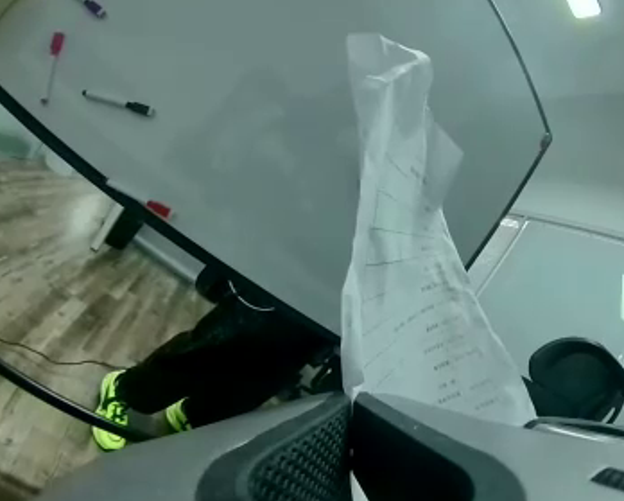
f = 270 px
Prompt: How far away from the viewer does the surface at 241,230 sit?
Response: Close to 477 millimeters.

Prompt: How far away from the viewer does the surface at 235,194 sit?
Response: Close to 456 millimeters.

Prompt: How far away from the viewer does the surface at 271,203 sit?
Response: Close to 478 millimeters.

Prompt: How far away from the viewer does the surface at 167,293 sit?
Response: Close to 2180 millimeters.

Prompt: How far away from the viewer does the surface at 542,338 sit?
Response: Close to 1514 millimeters.

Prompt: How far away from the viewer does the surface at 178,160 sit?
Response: Close to 413 millimeters.

